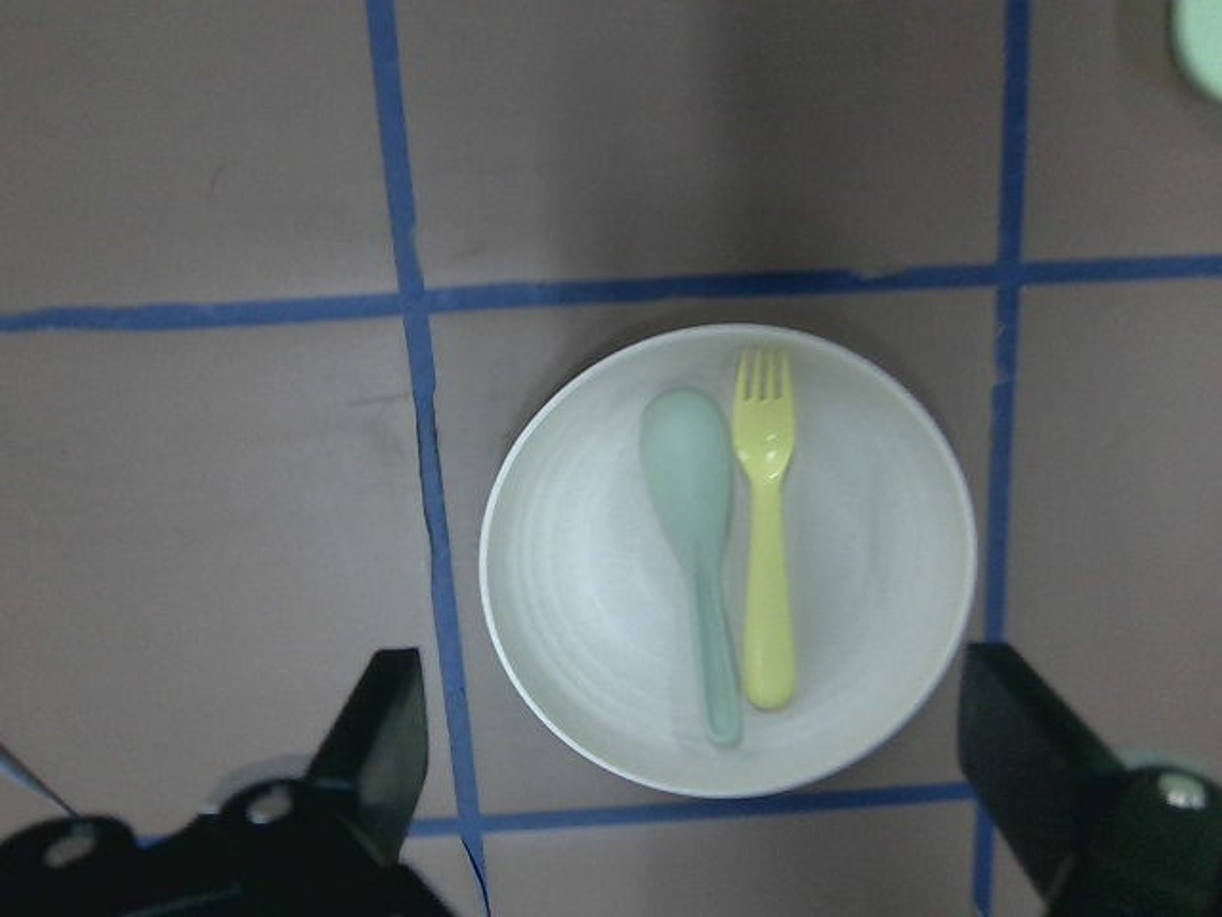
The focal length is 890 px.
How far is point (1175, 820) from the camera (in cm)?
9.4
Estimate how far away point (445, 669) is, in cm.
39.8
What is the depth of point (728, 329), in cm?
35.5
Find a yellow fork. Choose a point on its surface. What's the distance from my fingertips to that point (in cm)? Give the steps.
Where the fingertips would meet: at (690, 672), depth ~ 15.9 cm
Yellow fork: at (760, 390), depth ~ 36.7 cm
Ahead = object depth - fingertip depth = 36.7 - 15.9 = 20.8 cm
Right of the fingertips ~ 4.4 cm
Down from the fingertips ~ -6.5 cm
Total distance = sqrt(ahead**2 + right**2 + down**2) = sqrt(20.8**2 + 4.4**2 + (-6.5)**2) = 22.2 cm
